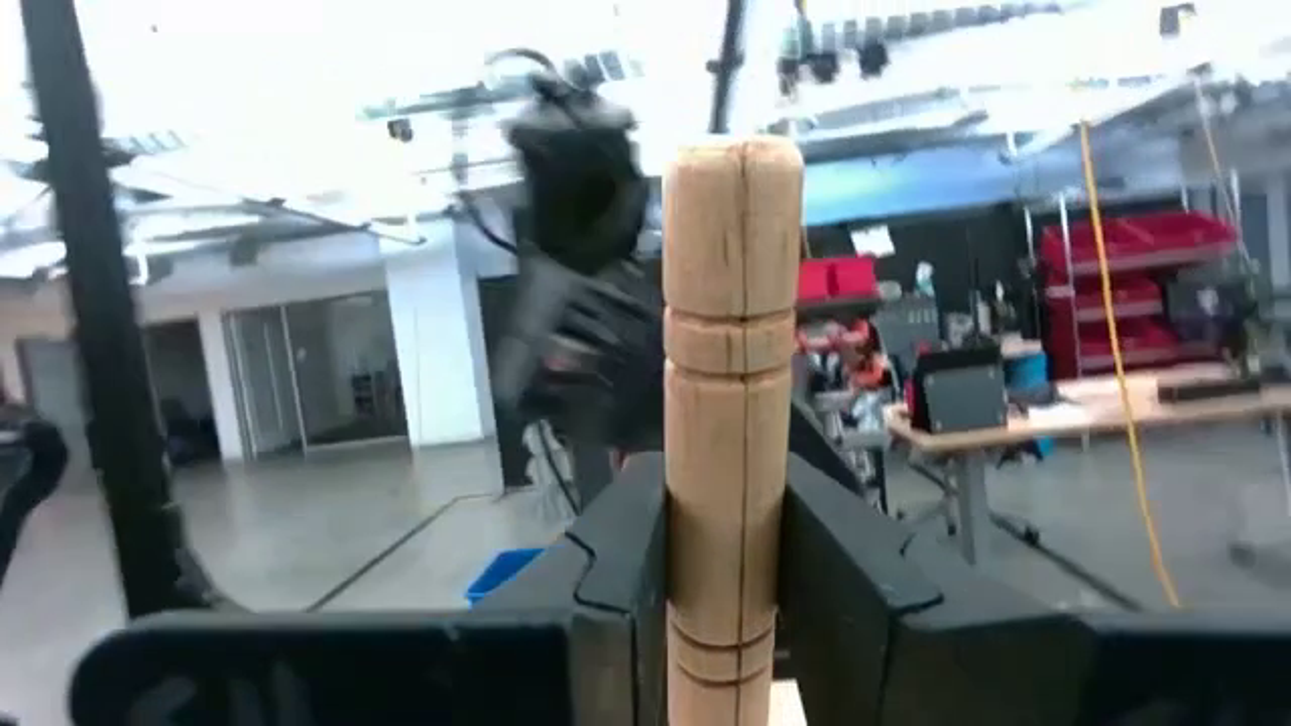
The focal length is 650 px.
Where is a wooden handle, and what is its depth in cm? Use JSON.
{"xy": [731, 384], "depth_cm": 8.2}
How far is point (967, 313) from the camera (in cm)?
472.7
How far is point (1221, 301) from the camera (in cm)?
420.2
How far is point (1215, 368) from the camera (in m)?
2.245
